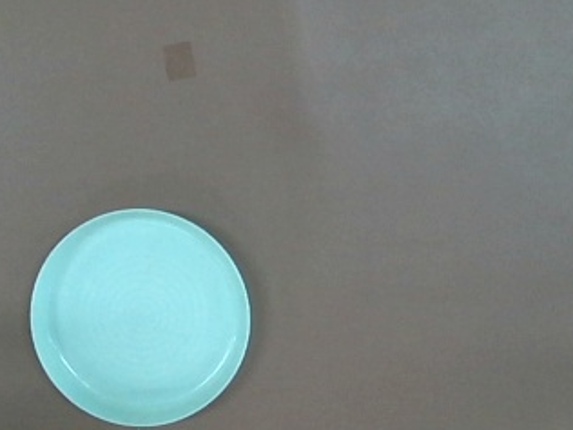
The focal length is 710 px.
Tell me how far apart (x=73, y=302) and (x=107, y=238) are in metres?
0.063

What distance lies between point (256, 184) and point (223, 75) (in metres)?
0.094

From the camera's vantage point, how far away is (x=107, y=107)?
1.905ft

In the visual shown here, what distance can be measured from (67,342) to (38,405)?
0.209ft

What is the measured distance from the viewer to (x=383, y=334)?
0.605 metres

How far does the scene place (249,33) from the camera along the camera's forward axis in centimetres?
58.3

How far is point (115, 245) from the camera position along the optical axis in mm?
587

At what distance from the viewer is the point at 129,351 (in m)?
0.593

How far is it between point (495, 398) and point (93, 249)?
1.205 feet

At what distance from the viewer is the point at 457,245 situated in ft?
1.980

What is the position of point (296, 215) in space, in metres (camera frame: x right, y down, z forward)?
(0.007, 0.000, 0.595)

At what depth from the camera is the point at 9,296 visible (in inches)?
23.08

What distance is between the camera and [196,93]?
1.916 feet

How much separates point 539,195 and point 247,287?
0.839ft

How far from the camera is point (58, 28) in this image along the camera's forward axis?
1.883ft

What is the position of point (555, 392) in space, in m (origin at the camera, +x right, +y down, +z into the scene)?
(0.229, 0.153, 0.616)

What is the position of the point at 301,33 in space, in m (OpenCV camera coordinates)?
(0.011, -0.149, 0.585)

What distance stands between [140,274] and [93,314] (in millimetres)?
54
